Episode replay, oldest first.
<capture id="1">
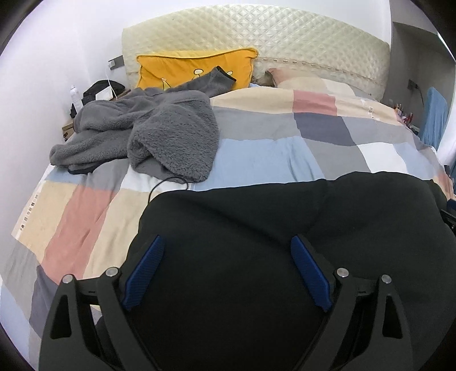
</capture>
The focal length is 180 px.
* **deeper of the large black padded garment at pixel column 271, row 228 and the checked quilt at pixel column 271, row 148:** The checked quilt.
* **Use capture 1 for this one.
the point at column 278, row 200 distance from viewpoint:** 125 mm.
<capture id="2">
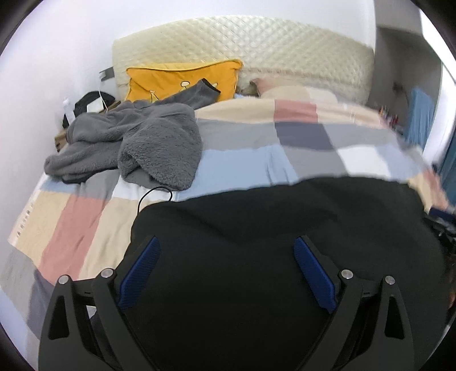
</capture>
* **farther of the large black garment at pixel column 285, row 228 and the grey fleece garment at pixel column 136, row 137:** The grey fleece garment.
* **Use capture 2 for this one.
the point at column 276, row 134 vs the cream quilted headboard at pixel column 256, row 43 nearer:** The point at column 276, row 134.
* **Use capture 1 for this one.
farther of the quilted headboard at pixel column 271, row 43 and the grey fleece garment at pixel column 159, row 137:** The quilted headboard.
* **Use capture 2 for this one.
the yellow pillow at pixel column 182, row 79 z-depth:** 752 mm.
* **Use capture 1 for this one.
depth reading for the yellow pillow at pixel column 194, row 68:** 707 mm.
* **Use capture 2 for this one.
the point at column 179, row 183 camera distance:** 345 mm.
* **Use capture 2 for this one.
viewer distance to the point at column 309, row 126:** 524 mm.
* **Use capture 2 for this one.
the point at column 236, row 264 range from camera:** 107 mm.
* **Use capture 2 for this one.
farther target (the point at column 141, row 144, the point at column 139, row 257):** The point at column 141, row 144.
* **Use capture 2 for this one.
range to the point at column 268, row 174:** 373 mm.
